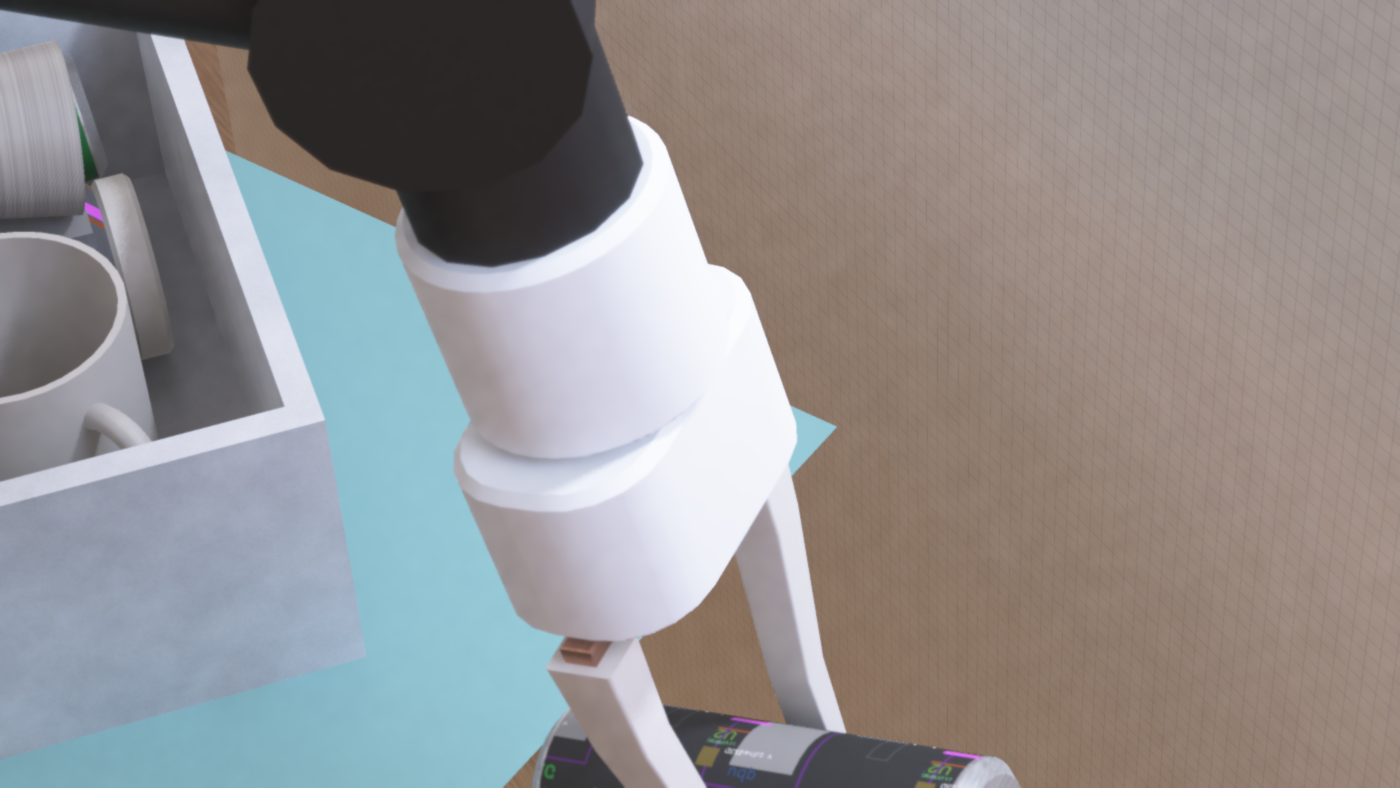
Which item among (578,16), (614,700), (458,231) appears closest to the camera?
(578,16)

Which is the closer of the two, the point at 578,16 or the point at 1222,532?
the point at 578,16

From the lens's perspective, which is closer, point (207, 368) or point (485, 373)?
point (485, 373)

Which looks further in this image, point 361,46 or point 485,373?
point 485,373

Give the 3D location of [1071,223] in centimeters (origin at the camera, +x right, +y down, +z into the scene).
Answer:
(14.9, -6.9, 139.1)

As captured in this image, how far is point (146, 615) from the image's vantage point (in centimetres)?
119.5

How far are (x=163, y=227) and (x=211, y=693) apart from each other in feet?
0.84

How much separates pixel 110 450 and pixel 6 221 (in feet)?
0.43

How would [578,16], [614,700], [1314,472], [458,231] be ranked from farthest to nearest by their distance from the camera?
1. [1314,472]
2. [614,700]
3. [458,231]
4. [578,16]

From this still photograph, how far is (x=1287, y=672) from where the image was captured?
1.39 m

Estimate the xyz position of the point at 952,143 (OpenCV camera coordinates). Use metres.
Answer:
(0.106, -0.105, 1.455)

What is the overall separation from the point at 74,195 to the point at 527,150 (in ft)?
1.76

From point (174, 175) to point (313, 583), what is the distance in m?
0.25

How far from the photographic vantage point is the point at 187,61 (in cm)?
130.3

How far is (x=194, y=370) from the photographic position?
1.35 m

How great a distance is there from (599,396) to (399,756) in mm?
415

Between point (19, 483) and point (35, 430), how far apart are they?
0.157 feet

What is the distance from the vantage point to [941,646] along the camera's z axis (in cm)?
168.7

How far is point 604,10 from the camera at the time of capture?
1.73m

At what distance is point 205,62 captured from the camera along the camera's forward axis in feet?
9.61

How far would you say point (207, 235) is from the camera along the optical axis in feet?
4.28

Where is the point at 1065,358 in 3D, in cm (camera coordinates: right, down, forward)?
(15.3, -1.5, 144.4)

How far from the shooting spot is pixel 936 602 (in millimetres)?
1670
